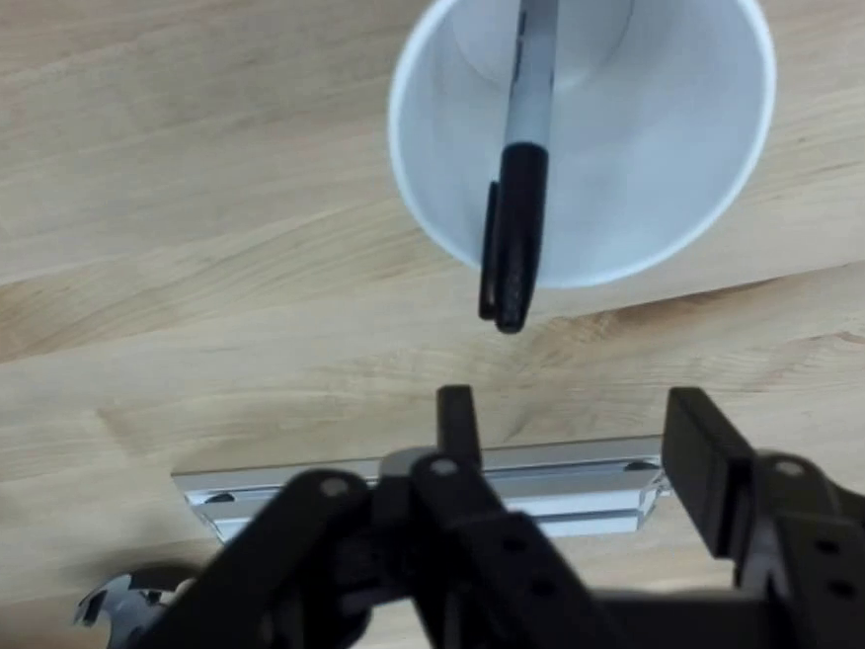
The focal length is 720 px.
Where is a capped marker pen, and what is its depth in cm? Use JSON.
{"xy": [526, 183], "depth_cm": 15.1}
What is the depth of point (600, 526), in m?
0.461
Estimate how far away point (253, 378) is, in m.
0.375
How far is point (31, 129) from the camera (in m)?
0.283
